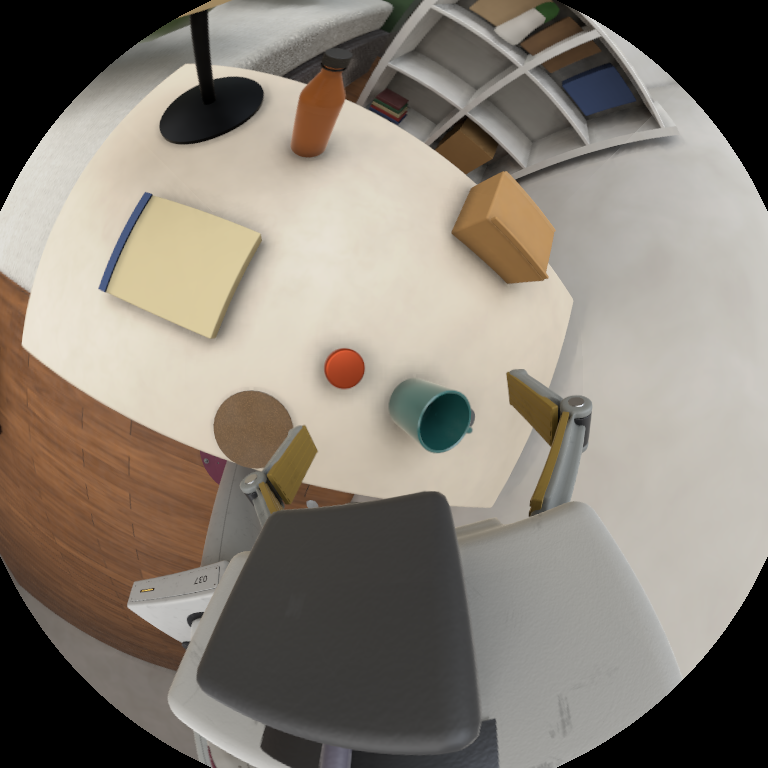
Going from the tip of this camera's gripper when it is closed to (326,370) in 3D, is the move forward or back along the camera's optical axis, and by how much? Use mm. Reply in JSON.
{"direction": "forward", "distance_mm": 132}

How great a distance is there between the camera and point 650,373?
0.355 m

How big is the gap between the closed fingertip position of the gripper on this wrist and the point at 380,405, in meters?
0.210

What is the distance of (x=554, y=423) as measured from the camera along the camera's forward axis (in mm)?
104

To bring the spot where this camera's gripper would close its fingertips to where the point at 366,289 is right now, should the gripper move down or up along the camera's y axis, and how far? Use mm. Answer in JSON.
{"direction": "up", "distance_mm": 152}

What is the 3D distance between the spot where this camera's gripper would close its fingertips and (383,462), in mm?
258

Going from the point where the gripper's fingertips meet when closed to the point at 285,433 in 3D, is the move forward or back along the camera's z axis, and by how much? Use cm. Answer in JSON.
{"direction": "forward", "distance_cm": 15.7}

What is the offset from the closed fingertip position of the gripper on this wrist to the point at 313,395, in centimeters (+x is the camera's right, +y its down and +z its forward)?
(-11.2, -0.6, 16.7)

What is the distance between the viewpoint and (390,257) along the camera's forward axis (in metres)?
0.336

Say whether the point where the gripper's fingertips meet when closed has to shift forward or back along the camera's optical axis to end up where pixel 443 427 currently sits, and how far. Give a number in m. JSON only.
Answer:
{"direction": "forward", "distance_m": 0.197}

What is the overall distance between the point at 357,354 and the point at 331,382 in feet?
0.156

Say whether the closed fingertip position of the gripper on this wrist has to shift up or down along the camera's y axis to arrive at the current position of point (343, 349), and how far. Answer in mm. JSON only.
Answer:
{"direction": "up", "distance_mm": 64}

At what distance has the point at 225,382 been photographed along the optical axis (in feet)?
0.939

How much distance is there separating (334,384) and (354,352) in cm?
4.7

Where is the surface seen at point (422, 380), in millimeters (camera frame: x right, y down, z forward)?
(56, -5, 367)

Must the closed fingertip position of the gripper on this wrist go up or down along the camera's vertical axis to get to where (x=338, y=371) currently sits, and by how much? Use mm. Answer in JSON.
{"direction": "up", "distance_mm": 37}

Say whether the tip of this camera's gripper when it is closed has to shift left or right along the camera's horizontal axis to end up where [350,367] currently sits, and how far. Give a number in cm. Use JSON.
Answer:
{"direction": "left", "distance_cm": 5.7}

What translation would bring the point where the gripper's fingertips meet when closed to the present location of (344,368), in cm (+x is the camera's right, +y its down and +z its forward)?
(-6.4, -4.1, 14.0)

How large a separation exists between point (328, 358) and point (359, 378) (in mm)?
47

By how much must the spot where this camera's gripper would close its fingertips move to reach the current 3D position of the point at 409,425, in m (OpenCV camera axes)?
(0.017, 0.031, 0.147)
